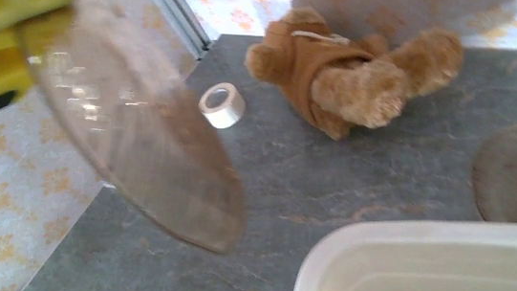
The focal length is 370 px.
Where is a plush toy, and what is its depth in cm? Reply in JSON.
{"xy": [342, 83], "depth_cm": 39.5}
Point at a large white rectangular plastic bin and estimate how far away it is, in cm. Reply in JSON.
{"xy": [514, 277], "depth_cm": 22.5}
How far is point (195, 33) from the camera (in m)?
0.787
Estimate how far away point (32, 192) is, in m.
0.631
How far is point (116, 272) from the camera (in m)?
0.534
